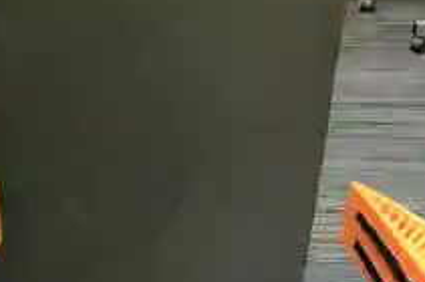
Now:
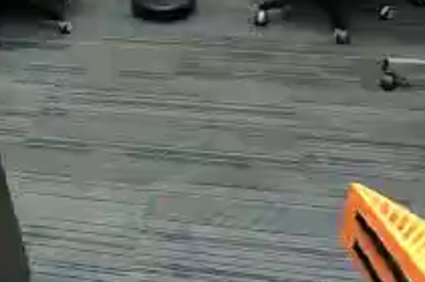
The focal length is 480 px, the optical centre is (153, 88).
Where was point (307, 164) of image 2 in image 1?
[347, 130]
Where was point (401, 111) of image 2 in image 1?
out of view
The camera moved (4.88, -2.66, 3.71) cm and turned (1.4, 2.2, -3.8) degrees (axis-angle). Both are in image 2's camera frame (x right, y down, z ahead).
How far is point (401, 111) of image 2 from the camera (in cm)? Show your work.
In image 1: out of view, so can't triangulate
Estimated depth ≈ 166.3 cm
